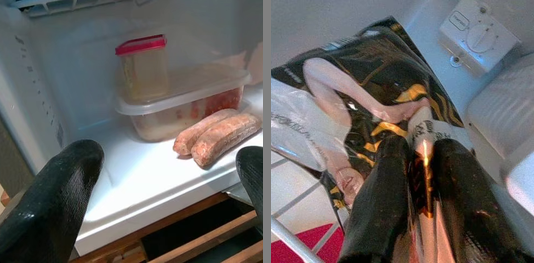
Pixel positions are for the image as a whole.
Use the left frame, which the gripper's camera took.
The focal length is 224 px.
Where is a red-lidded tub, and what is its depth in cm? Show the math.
Location: (142, 65)
Edges: (124, 73), (166, 64)
Span in pixels = √((166 - 124)² + (73 - 64)²) = 43 px
Real span ≈ 5.4 cm
Depth = focal length × real span / span in pixels = 224 × 5.4 / 43 = 28.1 cm
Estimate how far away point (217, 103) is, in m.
0.29
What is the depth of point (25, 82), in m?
0.18
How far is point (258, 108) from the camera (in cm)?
32.6
